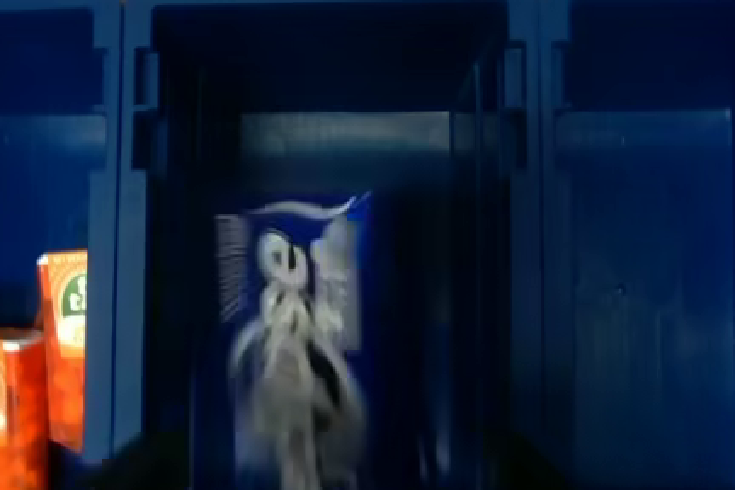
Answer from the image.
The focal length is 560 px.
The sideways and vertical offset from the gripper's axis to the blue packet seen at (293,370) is 1.5 cm left and 2.7 cm down.
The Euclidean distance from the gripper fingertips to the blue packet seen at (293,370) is 5.6 cm.
